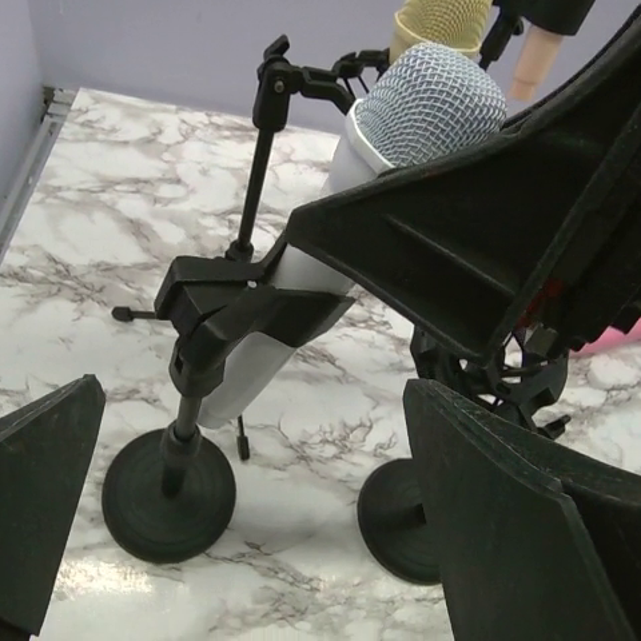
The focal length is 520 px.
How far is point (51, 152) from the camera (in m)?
0.651
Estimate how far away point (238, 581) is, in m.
0.414
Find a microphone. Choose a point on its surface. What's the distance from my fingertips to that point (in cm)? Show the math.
Where the fingertips would meet: pixel (256, 393), depth ≈ 14.9 cm
Microphone: pixel (454, 23), depth ≈ 26.7 cm
Forward = object depth − fingertip depth = 26.7 − 14.9 = 11.8 cm
Right of the fingertips ≈ 9.7 cm
Down from the fingertips ≈ -17.6 cm
Total distance = √(forward² + right² + down²) = √(11.8² + 9.7² + (-17.6)²) = 23.3 cm
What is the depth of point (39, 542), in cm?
10.9
